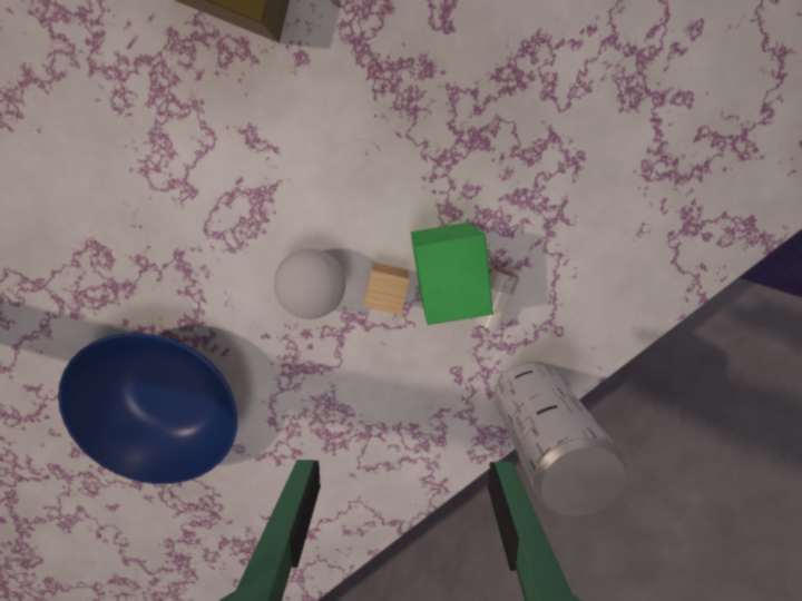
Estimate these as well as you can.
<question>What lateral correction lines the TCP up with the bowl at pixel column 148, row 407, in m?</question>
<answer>Left: 0.242 meters.</answer>
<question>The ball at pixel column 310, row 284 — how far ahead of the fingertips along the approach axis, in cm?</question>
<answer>19.0 centimeters.</answer>
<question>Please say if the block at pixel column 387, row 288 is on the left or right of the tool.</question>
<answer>Left.</answer>
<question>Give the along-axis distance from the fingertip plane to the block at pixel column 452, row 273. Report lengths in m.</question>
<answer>0.178 meters.</answer>
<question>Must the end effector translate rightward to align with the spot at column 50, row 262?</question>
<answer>Nope.</answer>
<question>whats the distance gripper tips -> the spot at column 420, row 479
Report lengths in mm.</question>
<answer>332 millimeters.</answer>
